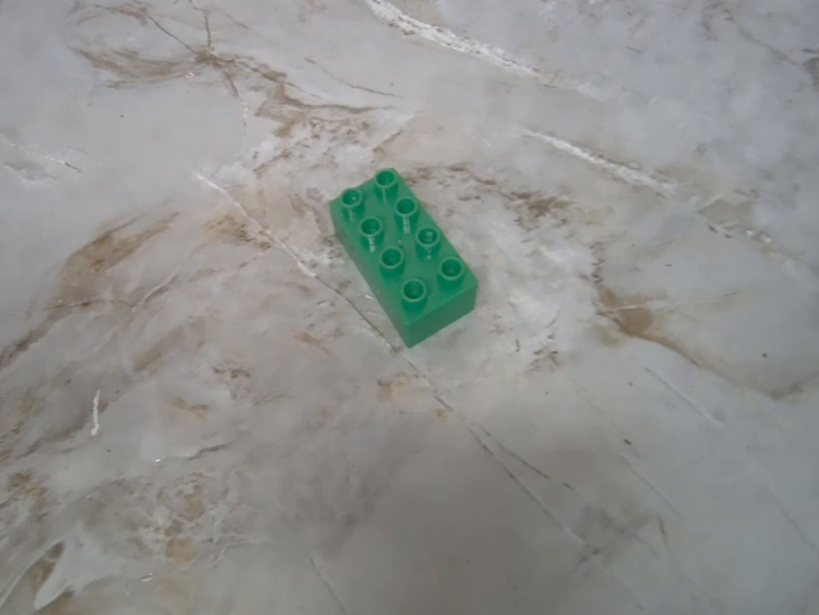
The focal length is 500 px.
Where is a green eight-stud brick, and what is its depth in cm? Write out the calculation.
Position in the image: (404, 258)
Edges: (361, 183), (448, 325)
Size in the image = √((448 − 361)² + (325 − 183)²) = 167 px
True size ≈ 6.7 cm
Depth = focal length × true size / size in the image = 500 × 6.7 / 167 = 20.1 cm
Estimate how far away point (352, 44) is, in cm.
26.9
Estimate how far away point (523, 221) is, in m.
0.215
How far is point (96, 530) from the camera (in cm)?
18.5
